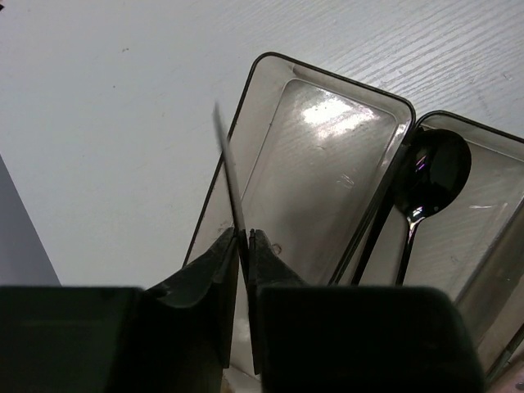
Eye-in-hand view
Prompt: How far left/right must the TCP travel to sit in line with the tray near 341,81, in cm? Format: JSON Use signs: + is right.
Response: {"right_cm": 6}

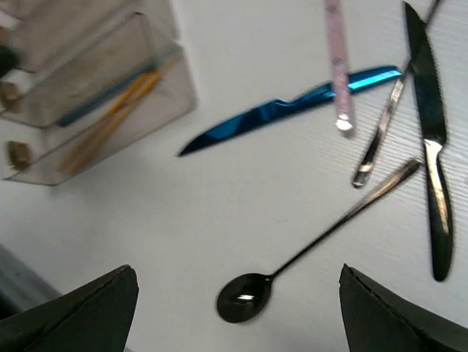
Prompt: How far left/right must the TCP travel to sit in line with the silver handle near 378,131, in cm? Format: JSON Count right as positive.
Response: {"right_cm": 11}

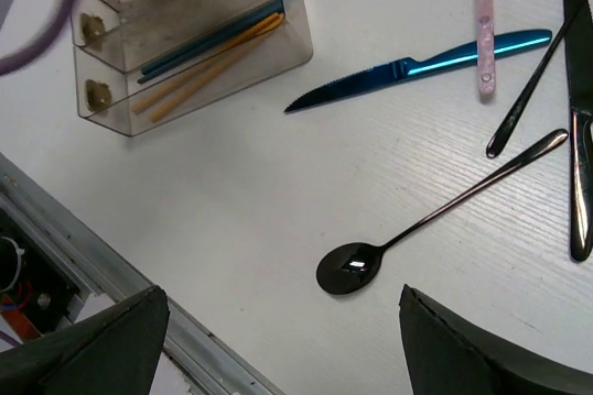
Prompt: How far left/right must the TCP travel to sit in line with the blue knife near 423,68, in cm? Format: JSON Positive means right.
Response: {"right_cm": 10}

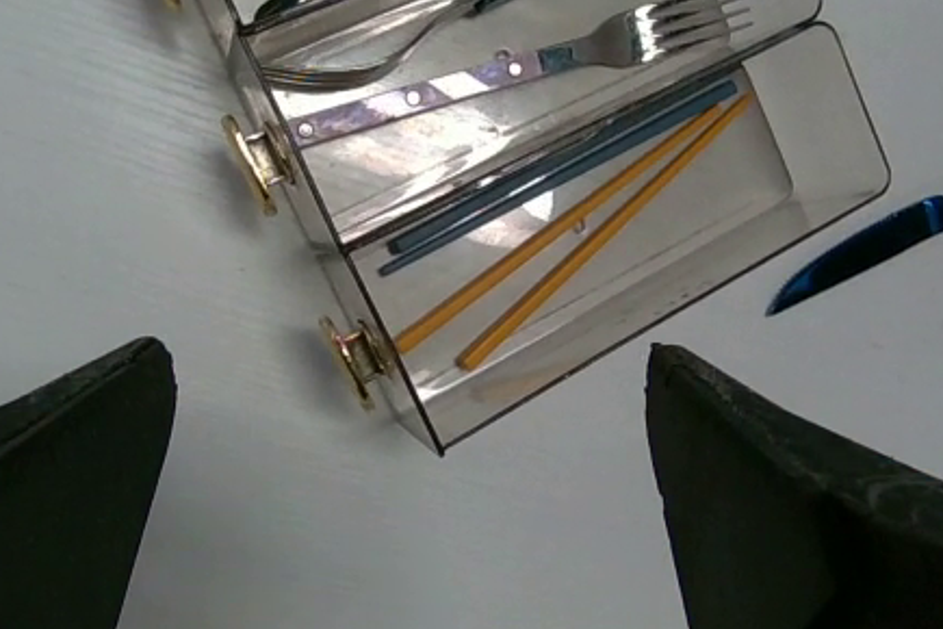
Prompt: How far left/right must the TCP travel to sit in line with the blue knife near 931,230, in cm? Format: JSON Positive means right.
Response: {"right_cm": 26}

